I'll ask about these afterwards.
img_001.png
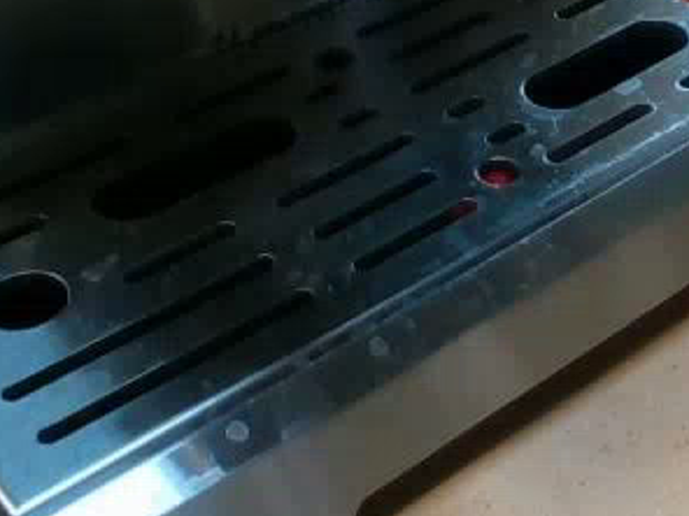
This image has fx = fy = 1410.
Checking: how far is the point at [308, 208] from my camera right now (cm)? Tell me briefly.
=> Close to 34.4 cm.
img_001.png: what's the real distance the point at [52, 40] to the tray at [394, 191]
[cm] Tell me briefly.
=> About 9.6 cm.
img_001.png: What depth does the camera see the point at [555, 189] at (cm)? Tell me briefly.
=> Close to 34.3 cm.
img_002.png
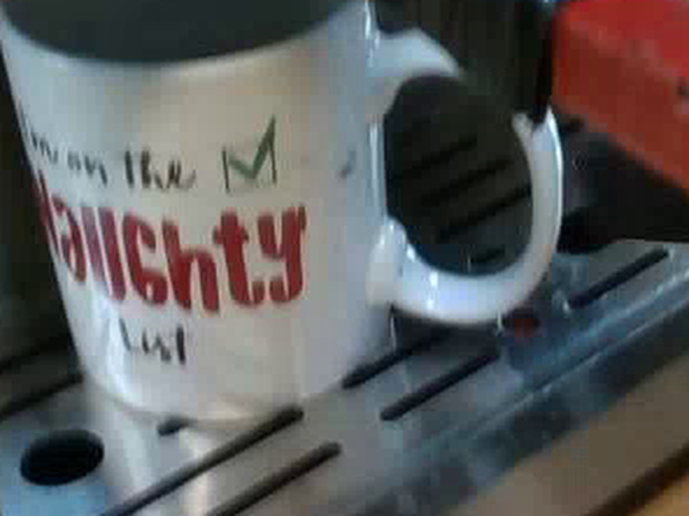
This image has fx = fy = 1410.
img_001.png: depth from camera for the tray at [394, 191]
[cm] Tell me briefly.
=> Its depth is about 34.7 cm.
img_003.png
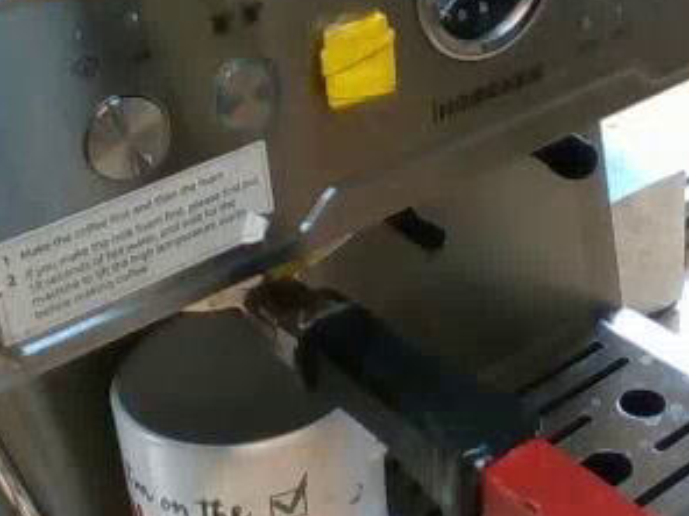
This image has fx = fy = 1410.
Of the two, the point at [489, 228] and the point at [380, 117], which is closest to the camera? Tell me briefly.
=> The point at [380, 117] is closer to the camera.
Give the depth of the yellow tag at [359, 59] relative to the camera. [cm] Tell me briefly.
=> Approximately 33.8 cm.
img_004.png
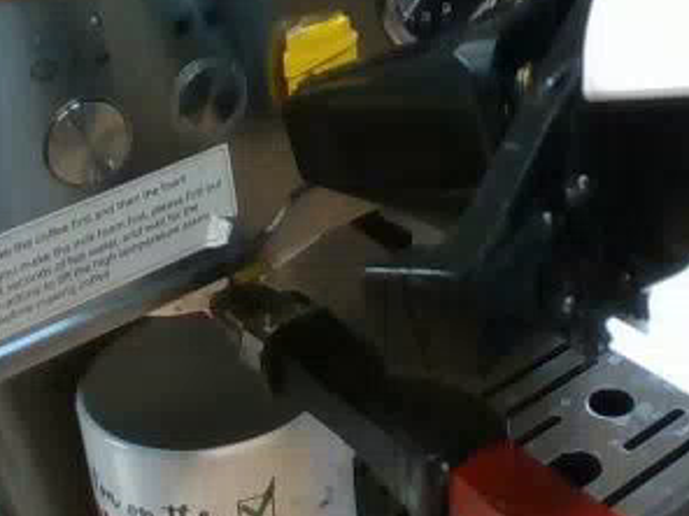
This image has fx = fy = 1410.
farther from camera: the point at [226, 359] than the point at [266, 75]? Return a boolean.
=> True
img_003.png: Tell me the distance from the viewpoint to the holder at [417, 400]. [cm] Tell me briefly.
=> 34.3 cm, roughly.
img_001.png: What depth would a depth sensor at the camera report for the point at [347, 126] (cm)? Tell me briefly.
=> Its depth is about 37.0 cm.
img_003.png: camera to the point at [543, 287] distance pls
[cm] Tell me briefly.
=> It's roughly 58.8 cm from the lens.
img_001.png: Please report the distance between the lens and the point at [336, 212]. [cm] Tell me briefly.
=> Close to 34.2 cm.
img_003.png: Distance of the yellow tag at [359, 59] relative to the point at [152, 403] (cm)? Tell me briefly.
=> approx 14.4 cm
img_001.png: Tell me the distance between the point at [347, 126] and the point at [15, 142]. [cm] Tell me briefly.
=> It's about 8.4 cm.
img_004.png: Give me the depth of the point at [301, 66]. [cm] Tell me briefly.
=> The point at [301, 66] sits about 33.5 cm away.
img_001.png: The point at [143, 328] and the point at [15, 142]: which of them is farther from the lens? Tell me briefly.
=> The point at [15, 142] sits farther back.
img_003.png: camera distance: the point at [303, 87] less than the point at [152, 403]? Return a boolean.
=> True
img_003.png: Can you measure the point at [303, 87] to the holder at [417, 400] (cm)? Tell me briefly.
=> Just about 8.1 cm.
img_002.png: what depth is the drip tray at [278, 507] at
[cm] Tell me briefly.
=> Looks like 32.0 cm.
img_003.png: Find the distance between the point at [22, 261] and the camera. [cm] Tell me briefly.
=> 30.5 cm from the camera.
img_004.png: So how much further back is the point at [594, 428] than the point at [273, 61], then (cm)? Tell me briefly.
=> Roughly 21.6 cm farther from the camera.
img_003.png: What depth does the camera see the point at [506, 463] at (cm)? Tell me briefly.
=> 32.5 cm or so.
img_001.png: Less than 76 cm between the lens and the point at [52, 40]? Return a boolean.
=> True
